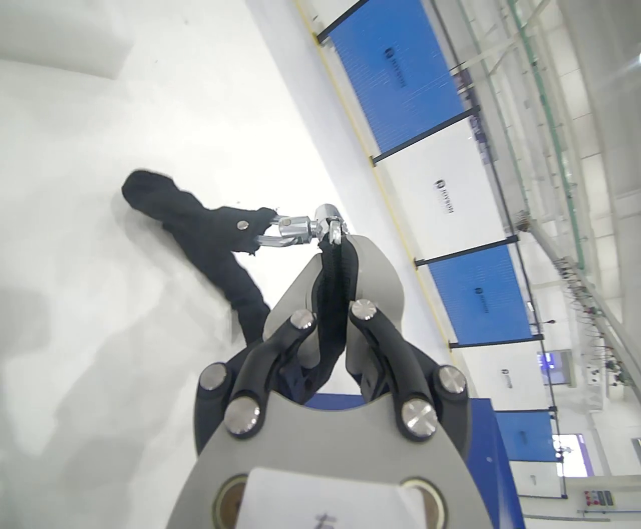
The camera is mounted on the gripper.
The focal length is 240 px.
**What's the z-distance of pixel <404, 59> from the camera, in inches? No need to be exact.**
The estimated depth of pixel <404, 59> from the camera is 94 in.

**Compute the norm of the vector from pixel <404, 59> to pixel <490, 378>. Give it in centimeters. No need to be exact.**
The 3D distance between pixel <404, 59> and pixel <490, 378> comes to 426 cm.

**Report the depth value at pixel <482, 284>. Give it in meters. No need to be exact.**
From the lens, pixel <482, 284> is about 2.93 m away.

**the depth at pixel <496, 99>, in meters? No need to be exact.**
From the lens, pixel <496, 99> is about 3.39 m away.

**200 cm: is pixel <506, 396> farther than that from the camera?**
yes

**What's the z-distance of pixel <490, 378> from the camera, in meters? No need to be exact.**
Pixel <490, 378> sits 3.34 m from the camera.

